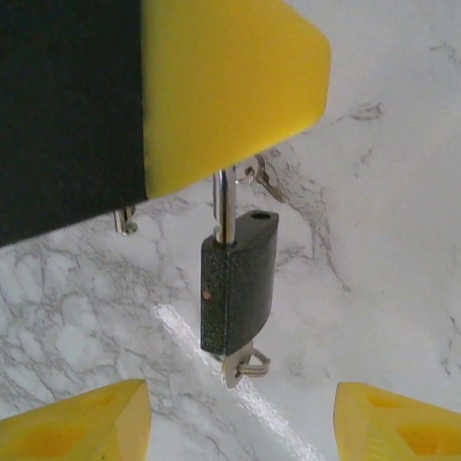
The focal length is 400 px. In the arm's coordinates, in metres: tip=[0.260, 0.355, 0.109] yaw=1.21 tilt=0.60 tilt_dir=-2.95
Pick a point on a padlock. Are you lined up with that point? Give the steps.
Padlock: at (238, 289)
Where the gripper would land, going straight down: (313, 340)
Gap right in the image ≈ 0.001 m
Gap up in the image ≈ 0.026 m
Image right, in the arm's axes = (cos(yaw), sin(yaw)) = (cos(1.21), sin(1.21)) = (0.353, 0.936)
Image up, in the arm's axes = (-sin(yaw), cos(yaw)) = (-0.936, 0.353)
Move = gap right · image right + gap up · image up = 0.001 · (0.353, 0.936) + 0.026 · (-0.936, 0.353) = (-0.024, 0.010) m
Target = tip + move = (0.260, 0.355) + (-0.024, 0.010) = (0.236, 0.365) m
Length of the move = √((-0.024)² + 0.010²) = 0.026 m
Lined up (within 0.02 m)? 0.026 ≥ 0.02, so no
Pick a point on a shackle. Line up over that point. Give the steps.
Shackle: at (220, 208)
Where the gripper would land, going straight down: (313, 340)
Gap right in the image ≈ 0.000 m
Gap up in the image ≈ 0.044 m
Image right, in the arm's axes = (cos(yaw), sin(yaw)) = (cos(1.21), sin(1.21)) = (0.353, 0.936)
Image up, in the arm's axes = (-sin(yaw), cos(yaw)) = (-0.936, 0.353)
Move = gap right · image right + gap up · image up = 0.000 · (0.353, 0.936) + 0.044 · (-0.936, 0.353) = (-0.041, 0.016) m
Target = tip + move = (0.260, 0.355) + (-0.041, 0.016) = (0.219, 0.371) m
Length of the move = √((-0.041)² + 0.016²) = 0.044 m
Already lined up (within 0.02 m)? 0.044 ≥ 0.02, so no
